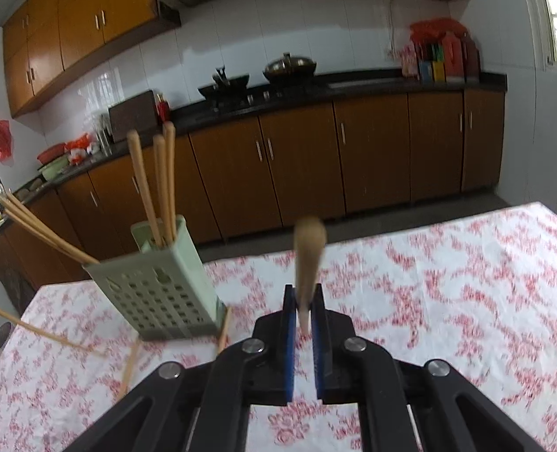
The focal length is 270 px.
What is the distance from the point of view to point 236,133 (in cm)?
130.7

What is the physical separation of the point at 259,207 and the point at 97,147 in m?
1.477

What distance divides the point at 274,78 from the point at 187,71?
71.0 centimetres

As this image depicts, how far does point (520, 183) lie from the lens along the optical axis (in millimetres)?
1186

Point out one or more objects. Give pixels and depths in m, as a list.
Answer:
- pale green perforated utensil holder [159, 288]: 0.271 m
- table [524, 314]: 0.213 m

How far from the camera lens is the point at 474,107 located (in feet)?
3.840

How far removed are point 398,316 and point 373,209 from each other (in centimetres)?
145.1

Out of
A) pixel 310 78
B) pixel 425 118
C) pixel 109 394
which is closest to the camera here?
pixel 109 394

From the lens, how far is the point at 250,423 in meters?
0.210

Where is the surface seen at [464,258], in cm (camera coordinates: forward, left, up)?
(32.8, -27.3, -4.9)

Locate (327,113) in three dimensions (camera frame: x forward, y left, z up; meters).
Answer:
(1.254, -0.237, 0.563)

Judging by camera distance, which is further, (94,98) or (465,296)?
(94,98)

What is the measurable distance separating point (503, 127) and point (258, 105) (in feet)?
5.084

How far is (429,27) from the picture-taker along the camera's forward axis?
1.263 meters

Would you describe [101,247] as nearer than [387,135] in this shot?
No

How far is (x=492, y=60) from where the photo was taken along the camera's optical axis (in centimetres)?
108.6

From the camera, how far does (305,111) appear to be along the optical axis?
125.3 cm

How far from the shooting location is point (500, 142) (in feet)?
4.154
